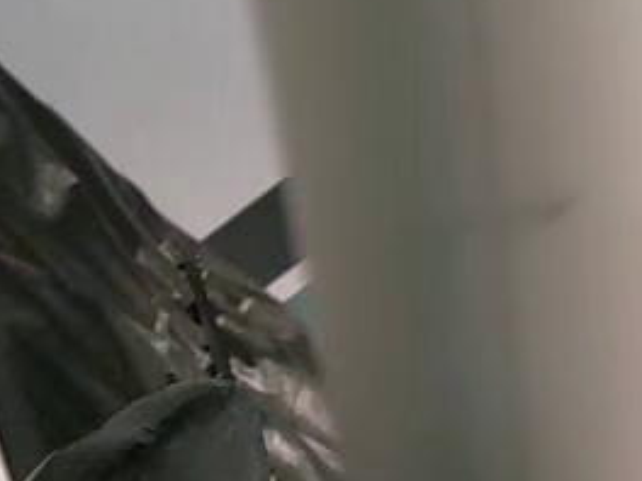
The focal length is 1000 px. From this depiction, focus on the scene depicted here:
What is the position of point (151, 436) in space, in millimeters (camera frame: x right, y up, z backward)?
(-14, -16, -84)

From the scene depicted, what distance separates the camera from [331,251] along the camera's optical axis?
0.077m

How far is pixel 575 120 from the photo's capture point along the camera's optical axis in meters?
0.066

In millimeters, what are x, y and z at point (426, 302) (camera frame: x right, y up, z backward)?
(8, -5, -73)

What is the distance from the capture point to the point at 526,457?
7.5 cm

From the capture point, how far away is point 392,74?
0.069 meters

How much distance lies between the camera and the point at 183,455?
8.5 cm

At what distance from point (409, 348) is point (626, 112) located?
0.024 m

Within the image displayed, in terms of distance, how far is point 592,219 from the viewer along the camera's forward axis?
0.068m

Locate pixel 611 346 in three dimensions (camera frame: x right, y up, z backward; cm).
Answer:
(2.1, -0.8, -7.1)

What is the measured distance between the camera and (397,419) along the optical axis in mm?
78

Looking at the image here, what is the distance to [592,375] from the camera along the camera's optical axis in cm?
7.2

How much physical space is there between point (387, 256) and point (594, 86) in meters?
0.020

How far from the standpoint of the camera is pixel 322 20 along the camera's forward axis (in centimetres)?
7.1

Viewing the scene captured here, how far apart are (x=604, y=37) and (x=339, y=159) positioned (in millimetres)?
21
